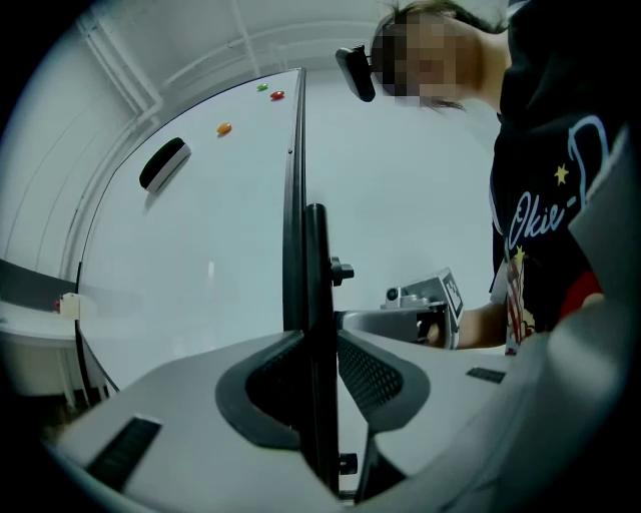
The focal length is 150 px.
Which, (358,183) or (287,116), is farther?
(287,116)

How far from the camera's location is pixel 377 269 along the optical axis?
46.8cm

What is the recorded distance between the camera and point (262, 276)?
48.1 centimetres

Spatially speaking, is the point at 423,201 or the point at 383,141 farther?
the point at 383,141

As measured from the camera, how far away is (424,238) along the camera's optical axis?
479mm

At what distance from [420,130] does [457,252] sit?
0.76 m

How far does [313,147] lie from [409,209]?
1.732ft

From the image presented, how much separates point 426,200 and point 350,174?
1.087ft

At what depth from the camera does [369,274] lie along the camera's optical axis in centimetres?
46.6

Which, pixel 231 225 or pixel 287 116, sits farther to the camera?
pixel 287 116

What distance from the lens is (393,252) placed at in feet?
1.56

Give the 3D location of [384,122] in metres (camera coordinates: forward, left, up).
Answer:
(0.677, -0.380, 0.785)

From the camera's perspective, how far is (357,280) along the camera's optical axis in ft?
1.52

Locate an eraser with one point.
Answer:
(164, 163)

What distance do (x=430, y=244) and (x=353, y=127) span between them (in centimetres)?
73.0

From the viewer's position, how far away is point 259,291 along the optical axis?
0.47m

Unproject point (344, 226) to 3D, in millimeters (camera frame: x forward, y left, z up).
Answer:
(516, -85, 101)

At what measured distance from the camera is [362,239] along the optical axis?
1.636 ft
